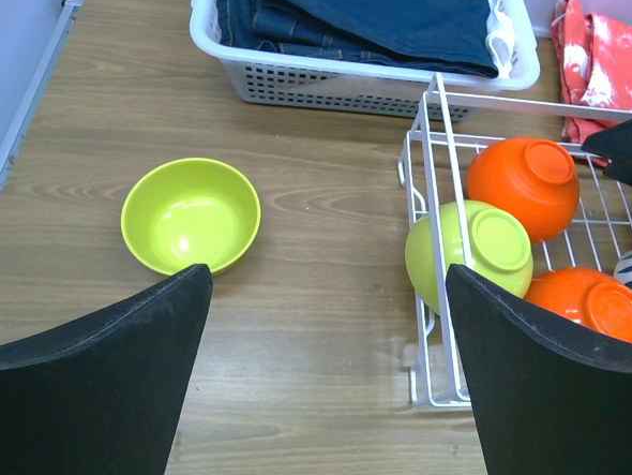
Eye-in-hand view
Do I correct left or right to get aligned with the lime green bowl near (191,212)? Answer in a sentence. The lime green bowl near (191,212) lies to the gripper's left.
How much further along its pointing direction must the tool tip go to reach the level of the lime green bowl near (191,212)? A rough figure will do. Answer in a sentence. Along the tool axis, the lime green bowl near (191,212) sits beyond the tool tip by 18 cm.
